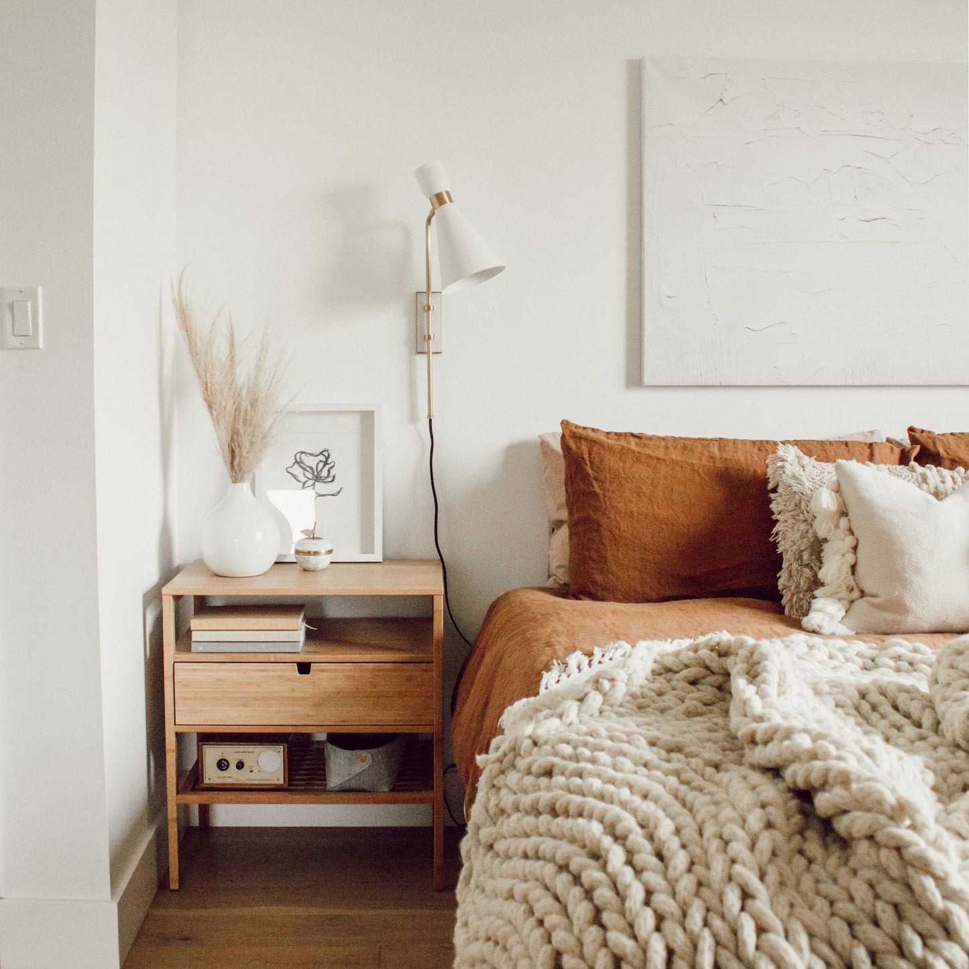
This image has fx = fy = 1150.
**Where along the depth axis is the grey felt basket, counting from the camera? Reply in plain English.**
Looking through the camera, the grey felt basket is about 2.28 m away.

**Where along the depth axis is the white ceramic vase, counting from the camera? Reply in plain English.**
Looking through the camera, the white ceramic vase is about 2.28 m away.

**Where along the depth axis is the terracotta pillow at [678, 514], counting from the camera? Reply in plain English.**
Looking through the camera, the terracotta pillow at [678, 514] is about 2.25 m away.

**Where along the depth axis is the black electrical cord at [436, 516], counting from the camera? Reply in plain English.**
Looking through the camera, the black electrical cord at [436, 516] is about 2.50 m away.

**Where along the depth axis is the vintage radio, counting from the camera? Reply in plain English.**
Looking through the camera, the vintage radio is about 2.30 m away.

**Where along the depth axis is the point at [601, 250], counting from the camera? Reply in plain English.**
Looking through the camera, the point at [601, 250] is about 2.51 m away.

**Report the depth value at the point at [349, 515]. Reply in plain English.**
The camera is separated from the point at [349, 515] by 2.48 m.

